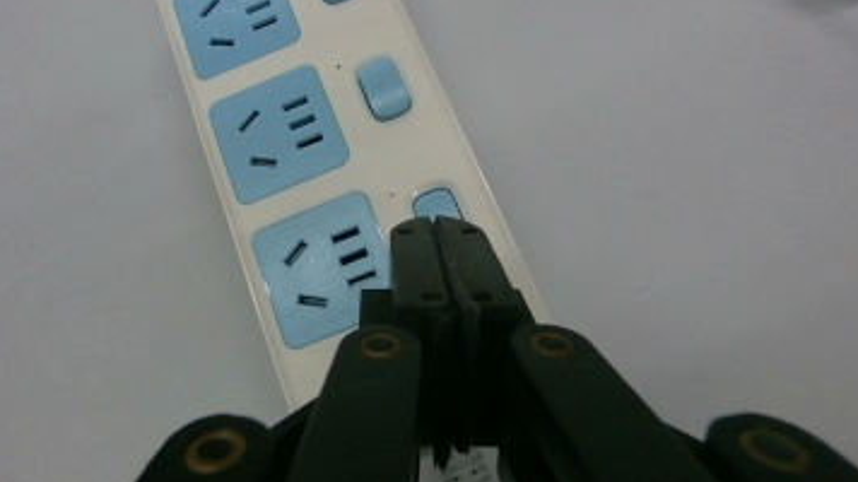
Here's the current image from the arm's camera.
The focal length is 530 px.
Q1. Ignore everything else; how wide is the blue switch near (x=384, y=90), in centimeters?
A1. 1.2 cm

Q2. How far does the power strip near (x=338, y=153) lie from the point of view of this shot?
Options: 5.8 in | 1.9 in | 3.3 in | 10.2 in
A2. 5.8 in

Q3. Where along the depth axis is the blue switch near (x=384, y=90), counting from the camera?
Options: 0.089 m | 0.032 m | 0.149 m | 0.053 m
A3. 0.149 m

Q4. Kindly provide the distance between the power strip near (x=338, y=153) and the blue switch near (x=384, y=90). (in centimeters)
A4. 2.2 cm

